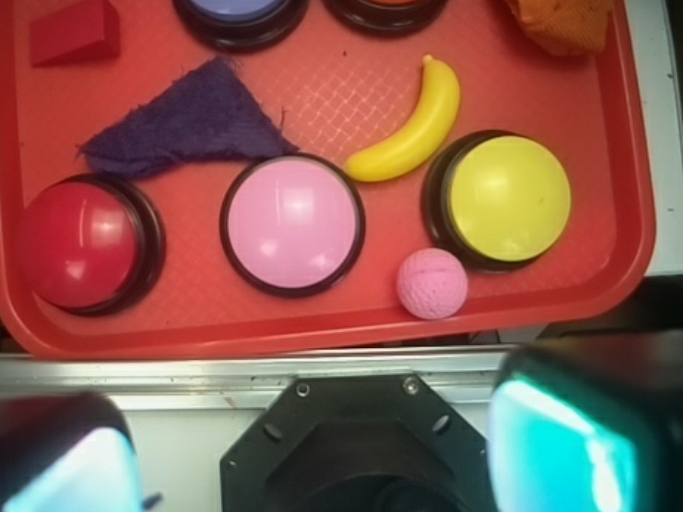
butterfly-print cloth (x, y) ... not found
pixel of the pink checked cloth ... not found
point-to-point distance the spot at pixel (584, 11)–the spot at pixel (412, 21) (mm) ... 100
the spot at pixel (412, 316) camera depth (mm) ... 289
direct distance the spot at pixel (132, 297)–the tray at (345, 92) (mm) ... 179
pixel of the cloth ... (183, 123)
